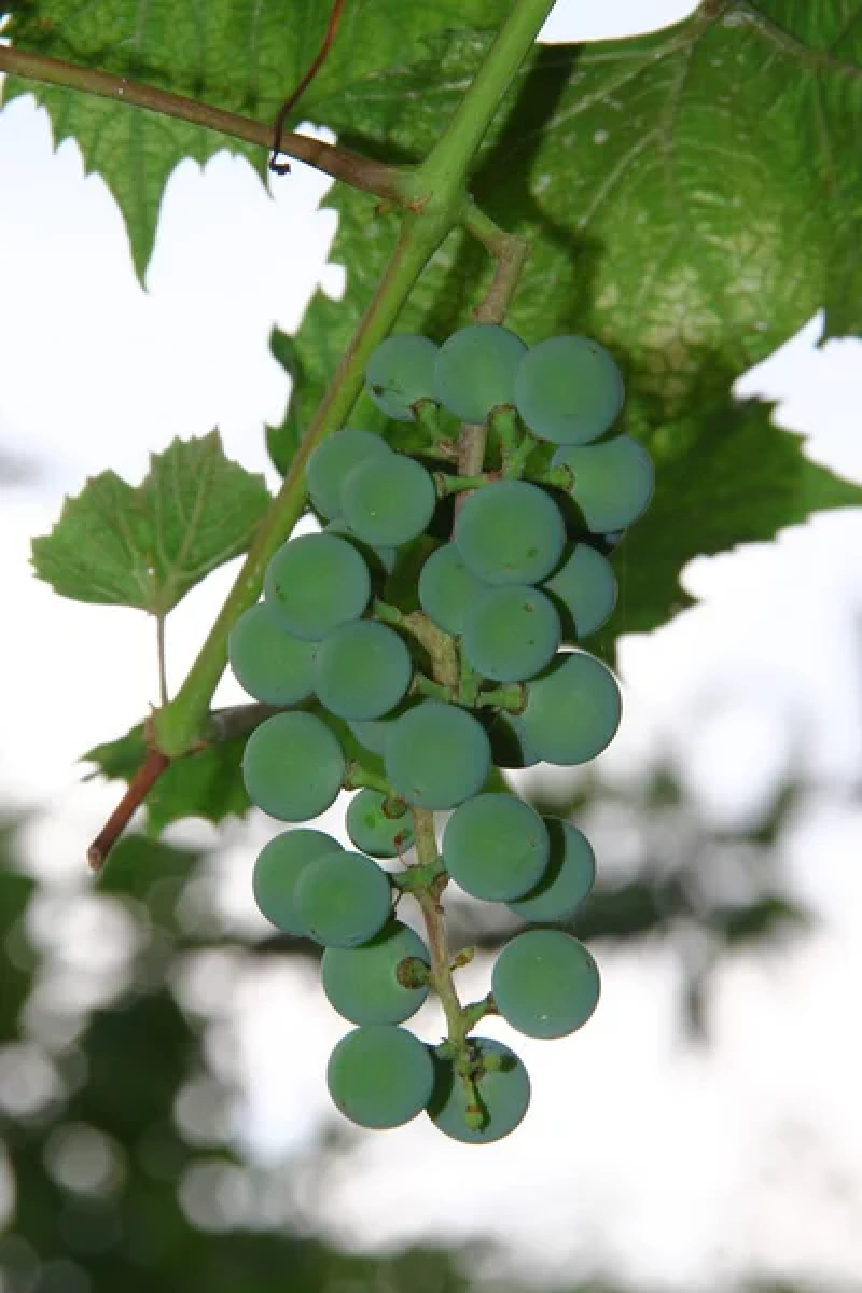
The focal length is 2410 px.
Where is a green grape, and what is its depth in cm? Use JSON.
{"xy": [509, 533], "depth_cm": 29.8}
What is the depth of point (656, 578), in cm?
47.1
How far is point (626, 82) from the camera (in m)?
0.446
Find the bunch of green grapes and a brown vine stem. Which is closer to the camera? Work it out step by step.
Bunch of green grapes: pixel (442, 705), depth ≈ 30.4 cm
Brown vine stem: pixel (126, 807), depth ≈ 36.4 cm
Depths: 30.4 < 36.4
Closer to the camera: bunch of green grapes
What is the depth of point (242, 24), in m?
0.435
